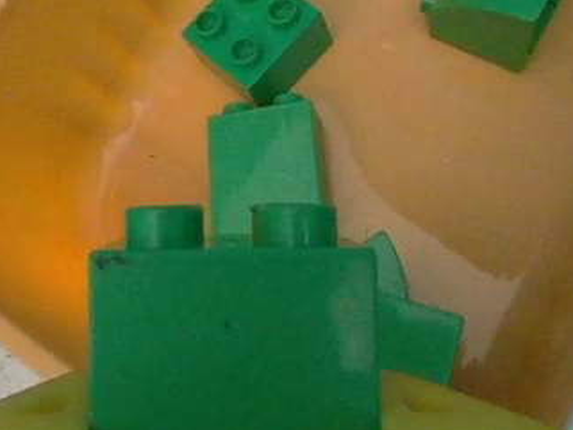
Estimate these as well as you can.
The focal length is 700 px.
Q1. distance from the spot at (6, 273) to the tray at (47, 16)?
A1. 7.1 cm

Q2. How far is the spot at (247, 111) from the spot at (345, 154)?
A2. 3.2 cm

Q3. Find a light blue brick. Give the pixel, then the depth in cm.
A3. I can't find the light blue brick in this picture.

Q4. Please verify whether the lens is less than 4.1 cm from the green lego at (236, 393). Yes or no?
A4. No

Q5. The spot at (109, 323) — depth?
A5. 7.5 cm

